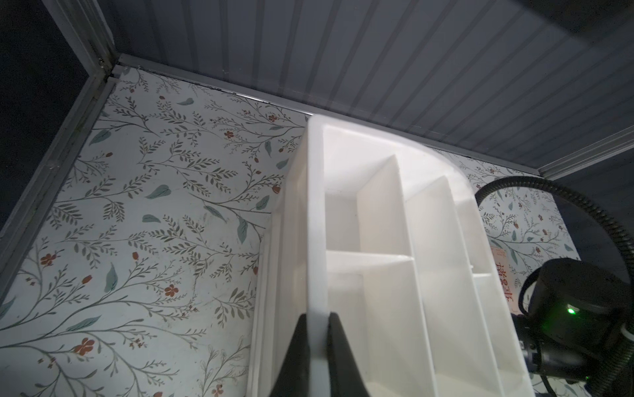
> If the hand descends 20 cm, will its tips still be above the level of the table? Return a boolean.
True
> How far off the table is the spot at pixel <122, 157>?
0.0 cm
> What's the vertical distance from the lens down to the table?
35.6 cm
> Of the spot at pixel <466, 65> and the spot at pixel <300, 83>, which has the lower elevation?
The spot at pixel <300, 83>
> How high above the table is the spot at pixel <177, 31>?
5.4 cm
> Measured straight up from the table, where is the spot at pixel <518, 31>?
24.4 cm
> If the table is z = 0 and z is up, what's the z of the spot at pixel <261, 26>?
10.8 cm
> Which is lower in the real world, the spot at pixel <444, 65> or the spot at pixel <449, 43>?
The spot at pixel <444, 65>
